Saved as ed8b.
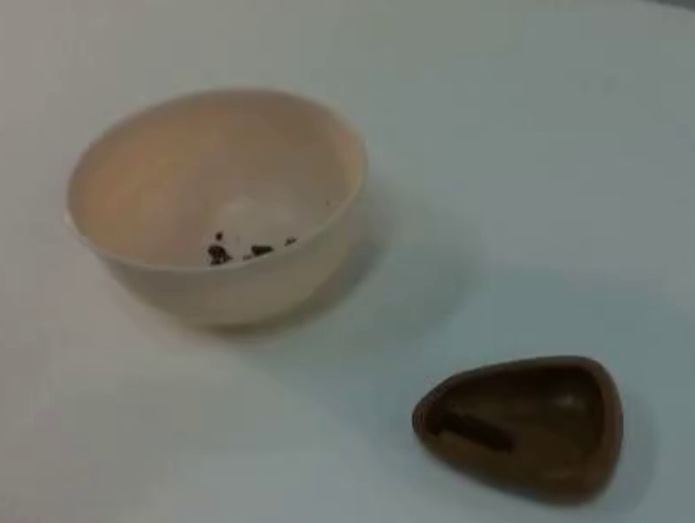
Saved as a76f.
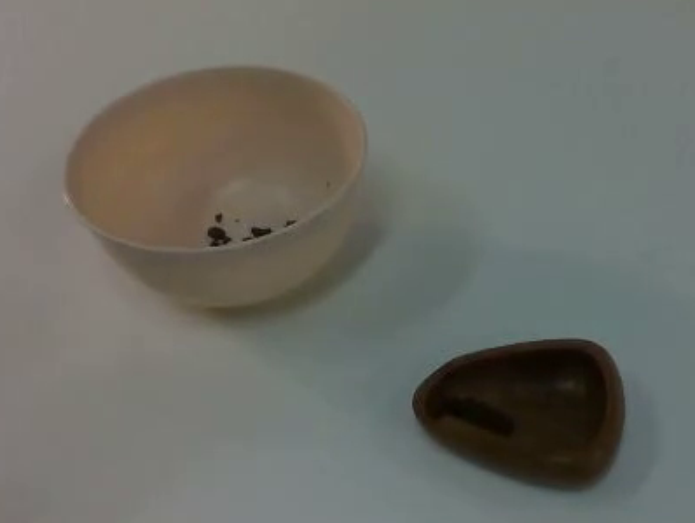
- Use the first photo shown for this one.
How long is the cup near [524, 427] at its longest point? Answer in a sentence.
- That's around 0.094 m.
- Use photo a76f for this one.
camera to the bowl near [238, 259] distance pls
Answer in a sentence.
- It's 0.486 m away.
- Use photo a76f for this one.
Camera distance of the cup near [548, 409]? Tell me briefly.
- Estimated at 0.493 m.
